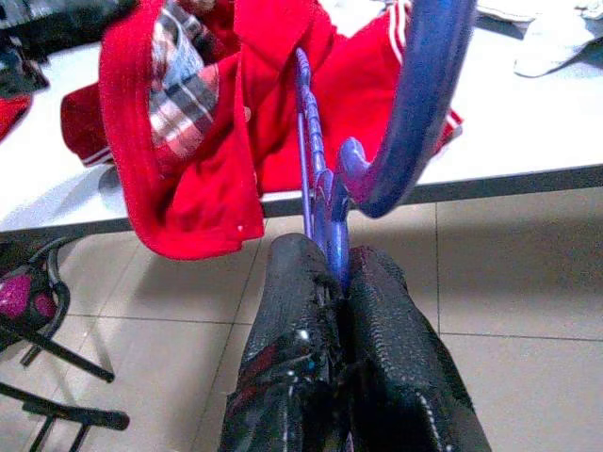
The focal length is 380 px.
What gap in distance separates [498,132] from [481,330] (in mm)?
686

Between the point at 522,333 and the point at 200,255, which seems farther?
the point at 522,333

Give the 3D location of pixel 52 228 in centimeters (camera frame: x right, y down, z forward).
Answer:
(-21.6, 0.5, 32.6)

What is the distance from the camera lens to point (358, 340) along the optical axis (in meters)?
0.065

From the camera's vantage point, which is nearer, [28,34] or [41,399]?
[28,34]

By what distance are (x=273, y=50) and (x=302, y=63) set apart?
1.07 inches

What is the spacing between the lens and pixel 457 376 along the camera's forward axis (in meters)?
0.061

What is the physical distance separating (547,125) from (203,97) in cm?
21.2

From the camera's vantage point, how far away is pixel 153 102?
26.0cm

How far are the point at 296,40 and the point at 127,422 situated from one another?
1022 millimetres

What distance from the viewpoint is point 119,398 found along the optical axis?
1.003 meters

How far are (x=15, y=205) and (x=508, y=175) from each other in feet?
1.406

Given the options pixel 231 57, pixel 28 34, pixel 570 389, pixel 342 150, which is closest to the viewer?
pixel 342 150

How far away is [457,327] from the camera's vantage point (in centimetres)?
81.0

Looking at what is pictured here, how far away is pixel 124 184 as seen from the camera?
26.2 cm

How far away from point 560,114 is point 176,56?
237 mm

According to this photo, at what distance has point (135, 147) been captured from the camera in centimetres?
26.0

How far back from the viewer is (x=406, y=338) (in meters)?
0.061

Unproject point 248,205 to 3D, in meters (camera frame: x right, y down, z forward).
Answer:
(-0.036, -0.011, 0.253)

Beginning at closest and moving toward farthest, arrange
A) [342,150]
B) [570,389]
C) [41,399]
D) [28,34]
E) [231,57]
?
[342,150] → [28,34] → [231,57] → [570,389] → [41,399]

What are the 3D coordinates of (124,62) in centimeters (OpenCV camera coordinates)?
(-11.4, -10.2, 24.2)

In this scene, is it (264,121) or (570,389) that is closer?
(264,121)

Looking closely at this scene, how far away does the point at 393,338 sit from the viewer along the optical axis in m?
0.061
